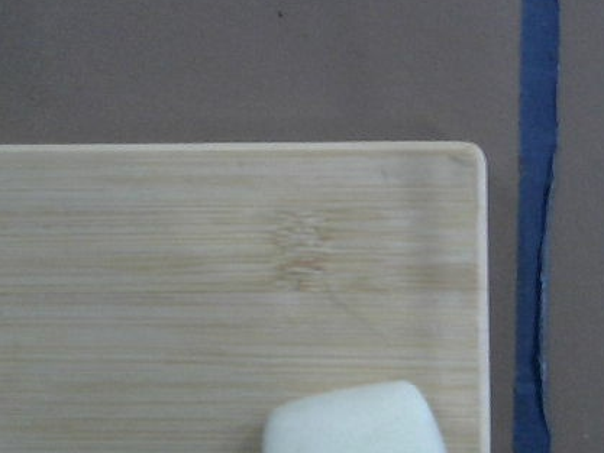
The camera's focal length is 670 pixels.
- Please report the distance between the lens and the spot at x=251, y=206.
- 6.2 in
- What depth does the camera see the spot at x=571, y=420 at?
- 6.6 in
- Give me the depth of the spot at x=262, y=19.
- 6.7 in
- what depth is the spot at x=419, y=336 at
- 6.1 in
